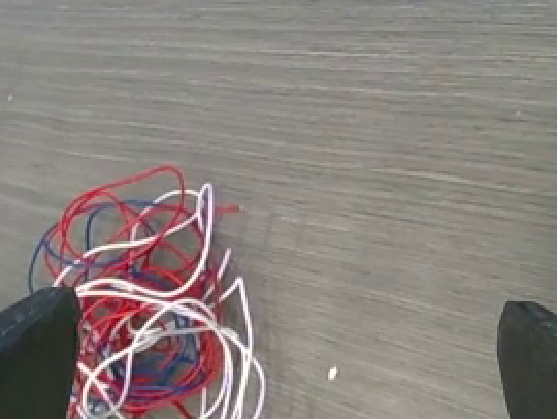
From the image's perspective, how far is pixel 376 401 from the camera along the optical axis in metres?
0.331

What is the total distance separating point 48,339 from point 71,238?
0.341 metres

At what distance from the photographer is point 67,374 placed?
0.145 m

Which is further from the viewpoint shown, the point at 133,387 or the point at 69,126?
the point at 69,126

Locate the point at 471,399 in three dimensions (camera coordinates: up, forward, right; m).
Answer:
(-0.073, 0.308, 0.074)

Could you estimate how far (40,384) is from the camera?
13.0cm

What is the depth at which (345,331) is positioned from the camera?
13.67 inches

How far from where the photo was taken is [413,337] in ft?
1.074

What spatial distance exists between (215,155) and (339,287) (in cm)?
10.4

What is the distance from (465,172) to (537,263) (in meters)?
0.049

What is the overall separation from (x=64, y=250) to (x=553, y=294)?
0.921 ft

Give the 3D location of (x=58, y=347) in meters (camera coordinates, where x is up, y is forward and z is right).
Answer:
(-0.024, 0.139, -0.038)

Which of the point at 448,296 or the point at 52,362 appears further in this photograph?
the point at 448,296

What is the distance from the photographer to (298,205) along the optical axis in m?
0.376

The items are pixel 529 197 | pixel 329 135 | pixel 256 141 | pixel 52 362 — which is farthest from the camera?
pixel 256 141

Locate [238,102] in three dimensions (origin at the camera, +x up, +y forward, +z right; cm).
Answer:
(5.4, 41.2, -2.0)

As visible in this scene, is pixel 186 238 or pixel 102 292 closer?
pixel 102 292

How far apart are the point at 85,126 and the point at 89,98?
1.8 cm

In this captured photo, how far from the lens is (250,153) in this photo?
400 millimetres

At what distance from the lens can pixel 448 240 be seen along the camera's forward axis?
12.92 inches

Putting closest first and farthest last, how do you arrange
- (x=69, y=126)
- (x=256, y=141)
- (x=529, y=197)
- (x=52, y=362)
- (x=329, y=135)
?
(x=52, y=362) → (x=529, y=197) → (x=329, y=135) → (x=256, y=141) → (x=69, y=126)

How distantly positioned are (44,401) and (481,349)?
0.214m

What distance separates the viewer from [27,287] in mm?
479
